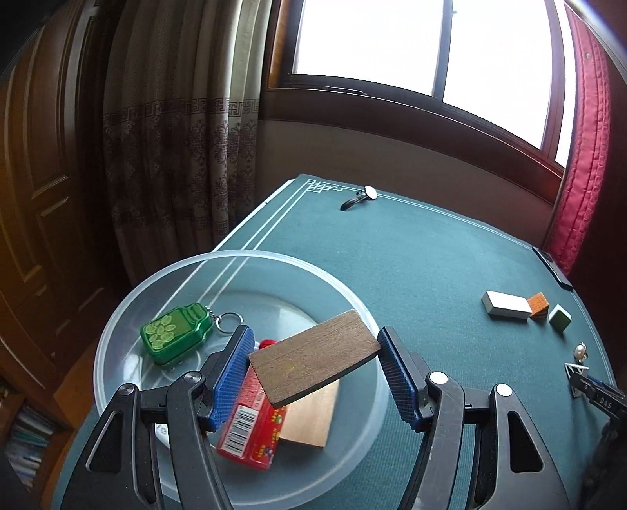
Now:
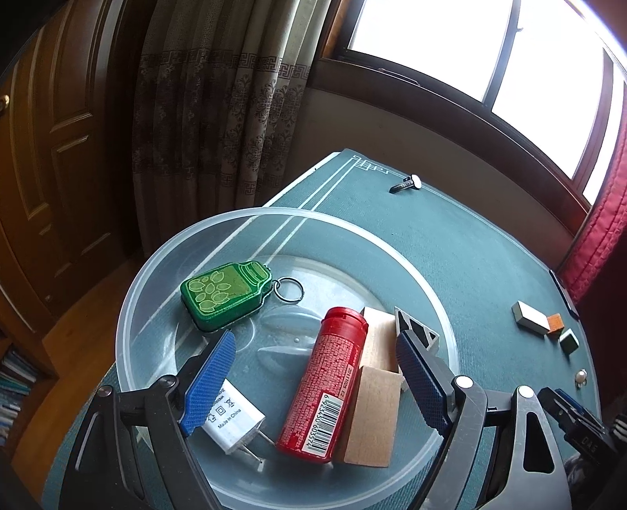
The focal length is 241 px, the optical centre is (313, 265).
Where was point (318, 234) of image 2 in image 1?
[258, 269]
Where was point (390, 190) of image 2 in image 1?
[341, 208]
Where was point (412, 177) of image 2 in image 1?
[366, 188]
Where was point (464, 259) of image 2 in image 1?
[420, 260]
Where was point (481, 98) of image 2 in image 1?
[430, 92]
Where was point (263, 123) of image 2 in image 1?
[223, 163]
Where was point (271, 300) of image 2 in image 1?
[214, 334]
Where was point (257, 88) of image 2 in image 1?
[212, 130]
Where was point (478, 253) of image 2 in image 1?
[439, 250]
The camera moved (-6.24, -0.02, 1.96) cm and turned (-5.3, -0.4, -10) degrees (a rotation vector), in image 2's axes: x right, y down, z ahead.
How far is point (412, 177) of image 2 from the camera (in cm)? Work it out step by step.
Match in image 1: (366, 188)
Lens distortion: too large to triangulate
Estimated depth: about 45.1 cm
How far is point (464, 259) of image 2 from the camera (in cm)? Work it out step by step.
Match in image 1: (420, 260)
Lens distortion: too large to triangulate
Estimated depth: about 30.7 cm
